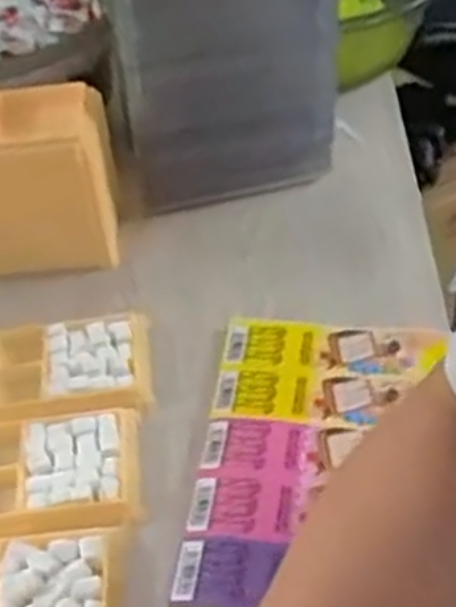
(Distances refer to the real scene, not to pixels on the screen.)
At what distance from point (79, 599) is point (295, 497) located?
12.0cm

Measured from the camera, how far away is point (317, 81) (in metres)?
0.637

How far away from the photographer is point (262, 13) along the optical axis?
618 millimetres

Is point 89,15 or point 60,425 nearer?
point 60,425

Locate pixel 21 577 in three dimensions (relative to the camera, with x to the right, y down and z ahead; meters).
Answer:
(-0.101, 0.133, 0.423)

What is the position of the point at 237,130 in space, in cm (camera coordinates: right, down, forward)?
(0.6, -11.9, 63.4)

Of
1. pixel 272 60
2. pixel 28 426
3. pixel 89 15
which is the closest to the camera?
pixel 28 426

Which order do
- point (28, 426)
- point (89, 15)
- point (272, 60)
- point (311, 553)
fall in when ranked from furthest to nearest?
point (89, 15) → point (272, 60) → point (28, 426) → point (311, 553)

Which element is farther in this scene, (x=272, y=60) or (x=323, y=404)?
(x=272, y=60)

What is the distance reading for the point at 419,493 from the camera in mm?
346

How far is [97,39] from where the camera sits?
683 millimetres

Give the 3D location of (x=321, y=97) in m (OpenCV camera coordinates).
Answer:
(0.064, -0.141, 0.638)

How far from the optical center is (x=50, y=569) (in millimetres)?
428

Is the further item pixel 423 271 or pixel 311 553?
pixel 423 271

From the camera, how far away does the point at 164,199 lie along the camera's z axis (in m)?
0.659

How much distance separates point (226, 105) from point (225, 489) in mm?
286

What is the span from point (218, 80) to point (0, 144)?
0.153 m

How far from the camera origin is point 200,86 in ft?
2.027

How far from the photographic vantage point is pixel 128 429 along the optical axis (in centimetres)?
49.3

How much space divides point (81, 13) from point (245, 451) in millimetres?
469

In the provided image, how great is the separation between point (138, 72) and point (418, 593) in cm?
38.8

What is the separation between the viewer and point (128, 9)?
0.576 m

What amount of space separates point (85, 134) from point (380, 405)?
0.282 m
